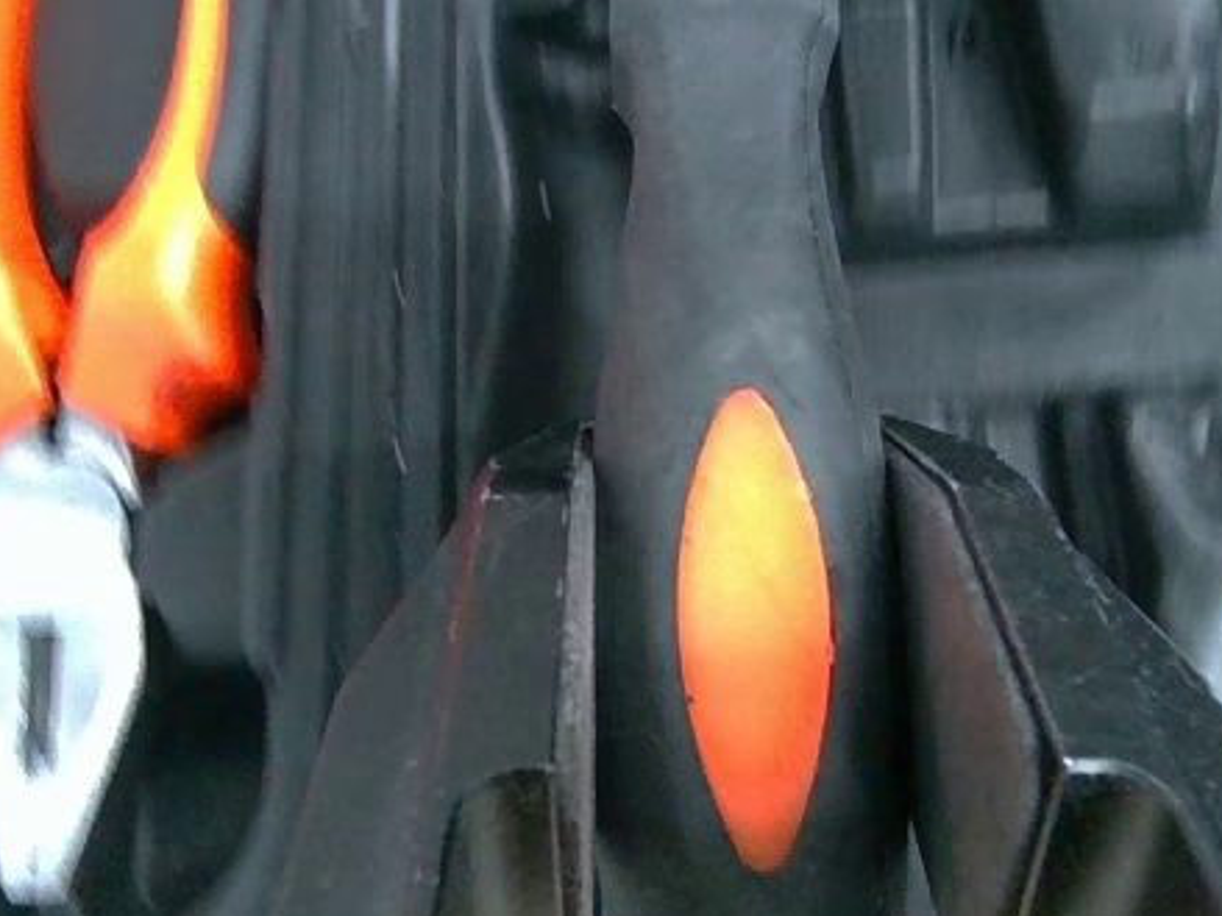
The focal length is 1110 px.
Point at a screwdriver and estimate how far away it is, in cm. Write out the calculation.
Pixel: (747, 691)
Opposite edges: (599, 388), (861, 381)
Size in the image = sqrt((861 - 599)**2 + (388 - 381)**2) = 262 px
Real size ~ 1.9 cm
Distance from the camera = focal length * real size / size in the image = 1110 * 1.9 / 262 = 8.0 cm
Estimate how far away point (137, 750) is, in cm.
11.0
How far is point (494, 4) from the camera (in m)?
0.126
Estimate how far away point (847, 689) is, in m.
0.074
